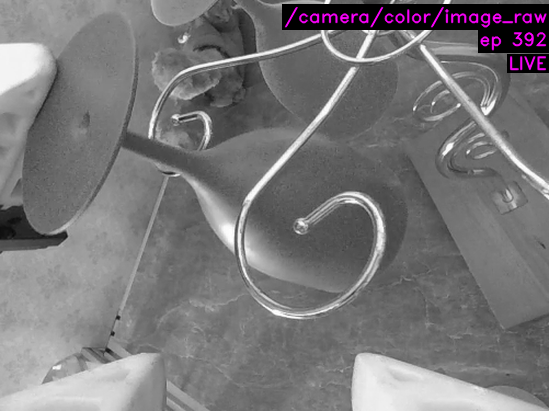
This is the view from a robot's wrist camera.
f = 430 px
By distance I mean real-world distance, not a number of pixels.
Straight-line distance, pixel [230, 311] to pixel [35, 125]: 45.9 cm.
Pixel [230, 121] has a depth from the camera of 69.1 cm.
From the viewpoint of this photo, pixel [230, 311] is 58.3 cm away.
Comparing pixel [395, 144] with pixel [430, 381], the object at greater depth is pixel [395, 144].
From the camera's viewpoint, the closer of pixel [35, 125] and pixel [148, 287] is pixel [35, 125].
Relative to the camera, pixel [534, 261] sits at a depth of 38.2 cm.
